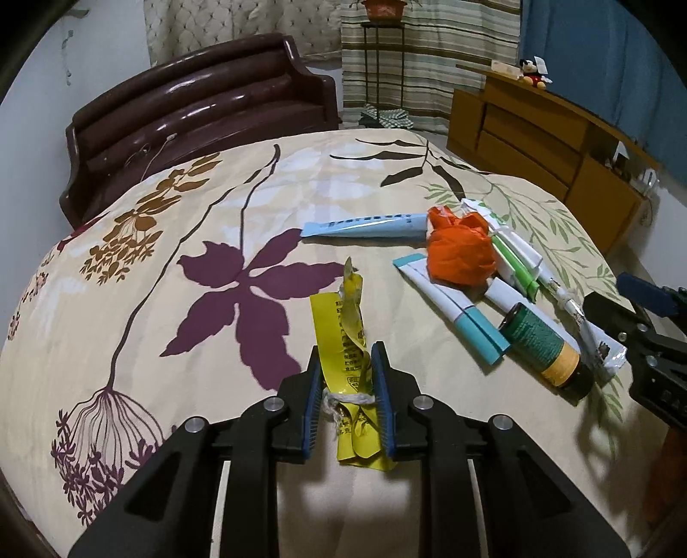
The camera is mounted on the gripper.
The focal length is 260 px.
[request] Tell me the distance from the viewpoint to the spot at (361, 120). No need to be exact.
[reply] about 1677 mm
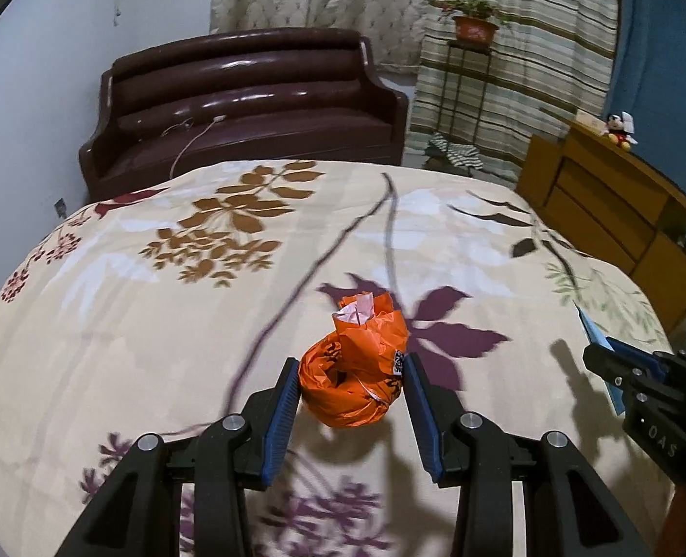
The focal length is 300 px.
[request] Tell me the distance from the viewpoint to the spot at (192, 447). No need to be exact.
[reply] about 66 mm
